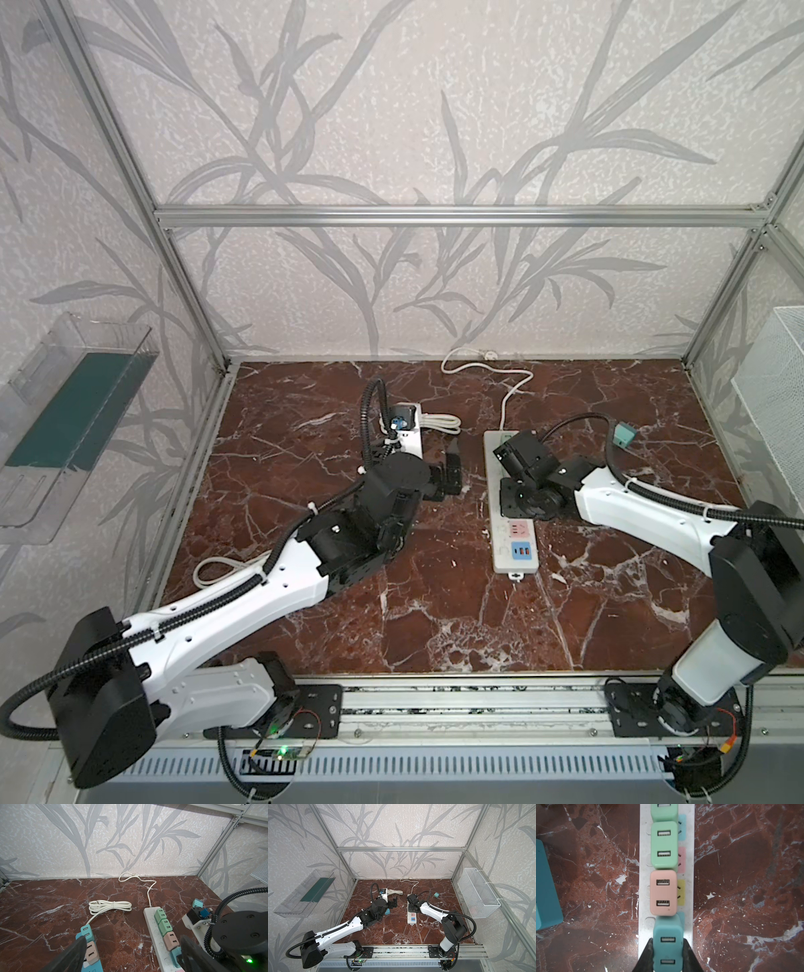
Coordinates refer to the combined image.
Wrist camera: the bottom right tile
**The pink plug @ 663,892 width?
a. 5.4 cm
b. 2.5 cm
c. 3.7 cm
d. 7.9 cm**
b.

